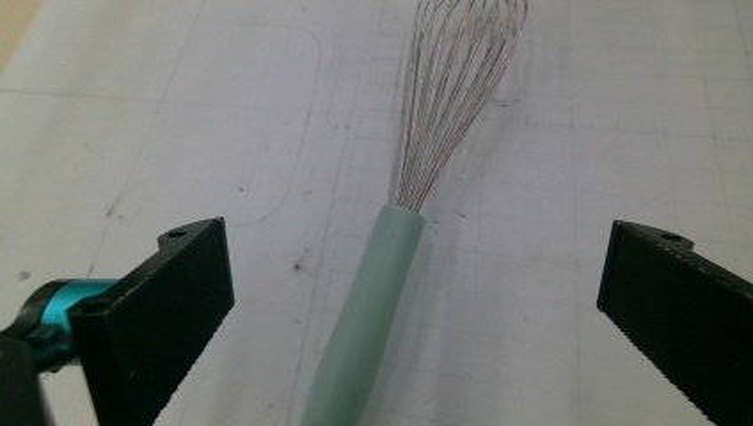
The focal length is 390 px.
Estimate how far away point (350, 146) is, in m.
0.222
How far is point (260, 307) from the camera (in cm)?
19.3
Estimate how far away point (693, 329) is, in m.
0.070
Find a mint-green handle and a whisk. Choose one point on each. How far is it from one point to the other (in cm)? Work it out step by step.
Mint-green handle: at (352, 359), depth ≈ 16.1 cm
Whisk: at (466, 31), depth ≈ 24.6 cm
Offset across the image ≈ 19.0 cm
Depth offset = 24.6 − 16.1 = 8.5 cm
Total distance = √(offset across the image² + depth offset²) = √(19.0² + 8.5²) = 20.8 cm
